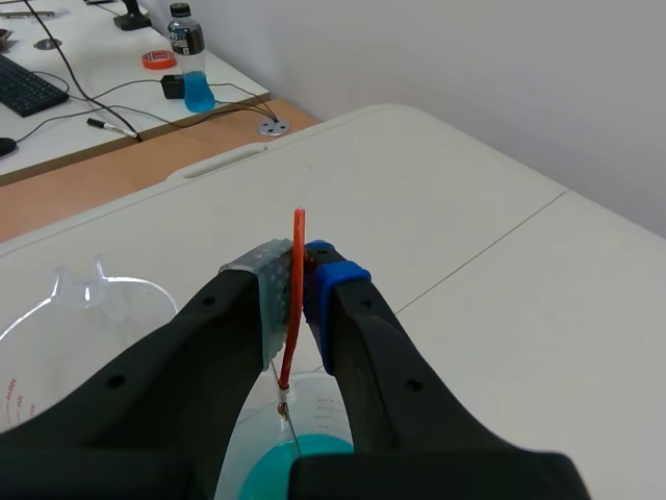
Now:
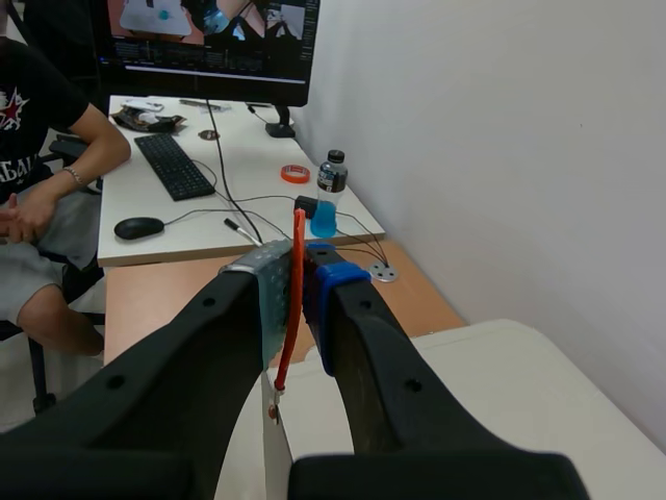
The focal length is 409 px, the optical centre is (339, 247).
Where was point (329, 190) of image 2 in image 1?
[187, 52]
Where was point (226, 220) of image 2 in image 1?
[89, 120]
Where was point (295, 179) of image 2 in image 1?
[159, 65]
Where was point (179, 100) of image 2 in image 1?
[2, 16]
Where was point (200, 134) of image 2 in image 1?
[36, 46]
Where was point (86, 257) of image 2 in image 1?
out of view
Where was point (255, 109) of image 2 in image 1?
[100, 5]
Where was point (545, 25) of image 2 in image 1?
out of view
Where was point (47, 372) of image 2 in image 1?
out of view
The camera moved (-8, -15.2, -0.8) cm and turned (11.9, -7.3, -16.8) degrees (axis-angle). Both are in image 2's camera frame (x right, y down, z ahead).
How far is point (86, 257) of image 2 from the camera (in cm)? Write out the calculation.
Same point in image 1: out of view, so can't triangulate
Depth ≈ 115.4 cm
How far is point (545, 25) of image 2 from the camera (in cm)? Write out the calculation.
Same point in image 1: out of view, so can't triangulate
Depth ≈ 64.7 cm
